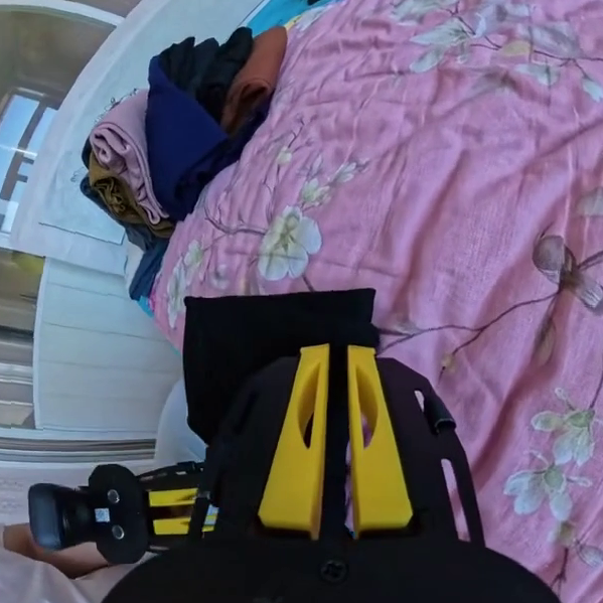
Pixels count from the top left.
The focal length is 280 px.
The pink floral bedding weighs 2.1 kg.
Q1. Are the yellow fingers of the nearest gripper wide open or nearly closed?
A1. Nearly closed.

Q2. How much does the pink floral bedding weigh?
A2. The pink floral bedding weighs 2.1 kg.

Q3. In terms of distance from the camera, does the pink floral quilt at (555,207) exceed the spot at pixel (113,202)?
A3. no

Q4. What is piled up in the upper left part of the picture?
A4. It is a pile of folded clothes or fabric in several colours.

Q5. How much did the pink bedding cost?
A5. I can't tell what the pink bedding cost from the photo.

